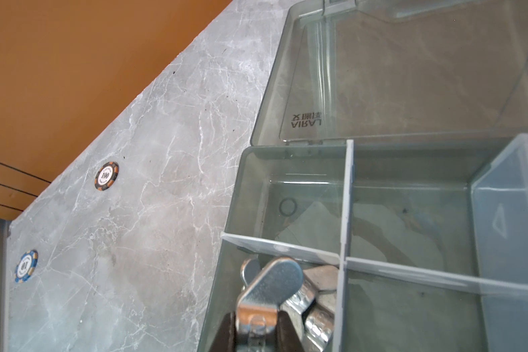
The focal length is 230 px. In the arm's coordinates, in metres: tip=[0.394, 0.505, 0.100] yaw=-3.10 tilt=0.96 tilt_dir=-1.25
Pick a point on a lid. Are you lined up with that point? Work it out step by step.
Lid: pixel (428, 69)
Going straight down, the gripper lands at: (253, 323)
Gap right in the image ≈ 0.129 m
Gap up in the image ≈ 0.172 m
Image right, in the arm's axes = (cos(yaw), sin(yaw)) = (cos(-3.10), sin(-3.10)) = (-0.999, -0.042)
Image up, in the arm's axes = (-sin(yaw), cos(yaw)) = (0.042, -0.999)
Move = gap right × image right + gap up × image up = 0.129 × (-0.999, -0.042) + 0.172 × (0.042, -0.999) = (-0.122, -0.177) m
Goal = tip + move = (0.394, 0.505) + (-0.122, -0.177) = (0.272, 0.328) m
Distance to move = √((-0.122)² + (-0.177)²) = 0.215 m
Lined up (within 0.02 m)? 0.215 ≥ 0.02, so no
